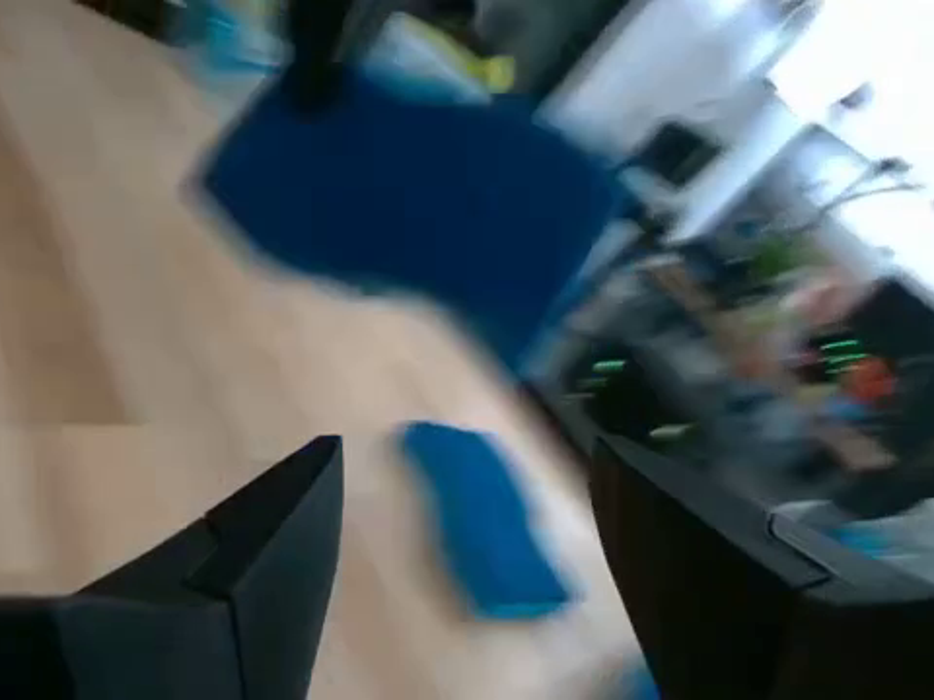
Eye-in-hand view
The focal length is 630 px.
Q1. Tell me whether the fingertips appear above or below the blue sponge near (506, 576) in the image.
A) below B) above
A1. B

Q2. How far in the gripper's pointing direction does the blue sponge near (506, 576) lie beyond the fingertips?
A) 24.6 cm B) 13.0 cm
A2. B

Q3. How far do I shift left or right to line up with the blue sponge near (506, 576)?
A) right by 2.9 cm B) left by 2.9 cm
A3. A

